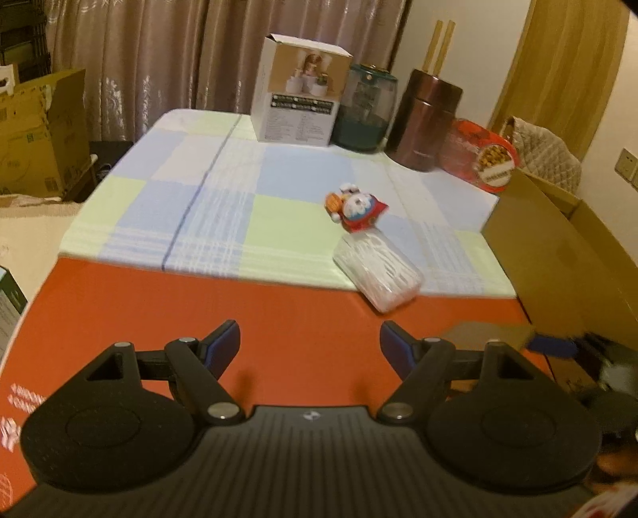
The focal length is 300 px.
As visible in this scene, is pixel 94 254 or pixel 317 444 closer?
pixel 317 444

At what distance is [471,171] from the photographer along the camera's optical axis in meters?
0.580

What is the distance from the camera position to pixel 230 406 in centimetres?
6.2

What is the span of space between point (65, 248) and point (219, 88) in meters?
1.219

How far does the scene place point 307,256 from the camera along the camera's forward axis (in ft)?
1.024

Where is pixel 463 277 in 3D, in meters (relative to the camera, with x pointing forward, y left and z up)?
(0.343, -0.192, -0.030)

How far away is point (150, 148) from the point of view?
16.10 inches

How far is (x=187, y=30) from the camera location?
0.987 meters

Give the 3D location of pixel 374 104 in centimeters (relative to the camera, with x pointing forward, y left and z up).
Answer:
(48.6, -11.5, 27.2)

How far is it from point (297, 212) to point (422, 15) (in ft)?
3.839

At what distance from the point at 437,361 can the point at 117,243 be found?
0.303 m

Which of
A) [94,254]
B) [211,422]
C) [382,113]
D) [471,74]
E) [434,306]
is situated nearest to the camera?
[211,422]

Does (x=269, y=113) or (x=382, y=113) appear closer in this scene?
(x=269, y=113)

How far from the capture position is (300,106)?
1.515 ft

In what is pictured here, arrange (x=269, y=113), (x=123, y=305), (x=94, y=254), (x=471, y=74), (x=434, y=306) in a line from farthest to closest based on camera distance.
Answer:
(x=471, y=74), (x=269, y=113), (x=434, y=306), (x=94, y=254), (x=123, y=305)

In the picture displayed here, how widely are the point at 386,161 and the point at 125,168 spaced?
18.09 inches

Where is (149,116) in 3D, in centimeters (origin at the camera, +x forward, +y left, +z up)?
(124.8, 82.9, 70.2)

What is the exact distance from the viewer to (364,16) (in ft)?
3.442

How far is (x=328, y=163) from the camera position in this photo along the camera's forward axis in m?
0.484

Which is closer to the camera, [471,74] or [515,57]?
[515,57]

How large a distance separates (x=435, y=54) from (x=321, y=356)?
1075 mm

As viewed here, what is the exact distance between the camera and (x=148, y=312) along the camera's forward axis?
221 mm

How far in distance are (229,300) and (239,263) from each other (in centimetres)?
4.4
